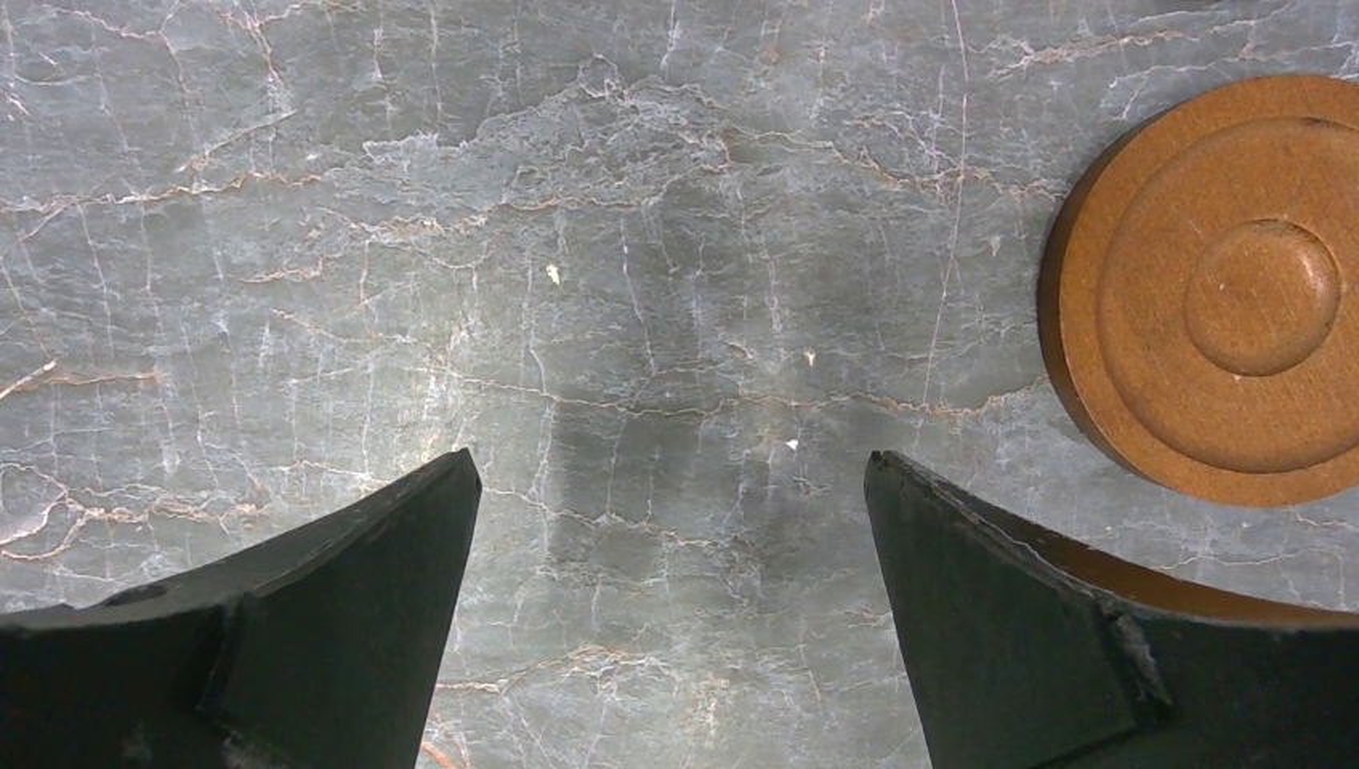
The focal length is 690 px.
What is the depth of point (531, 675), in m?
0.196
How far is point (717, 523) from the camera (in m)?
0.192
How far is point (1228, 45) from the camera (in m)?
0.180
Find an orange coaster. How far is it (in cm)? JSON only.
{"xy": [1201, 260], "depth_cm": 17.9}
